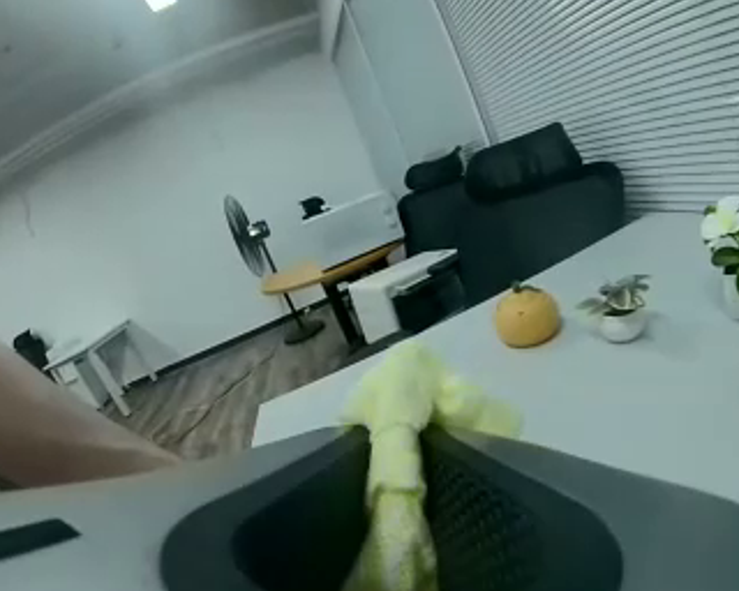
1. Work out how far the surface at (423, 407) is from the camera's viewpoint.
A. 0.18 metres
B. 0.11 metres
B
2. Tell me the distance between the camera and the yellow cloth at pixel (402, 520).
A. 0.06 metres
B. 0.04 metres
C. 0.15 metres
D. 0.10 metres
D
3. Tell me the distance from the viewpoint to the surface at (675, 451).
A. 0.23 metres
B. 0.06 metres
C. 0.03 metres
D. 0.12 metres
A
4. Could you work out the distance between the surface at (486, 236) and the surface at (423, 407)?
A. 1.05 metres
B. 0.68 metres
A
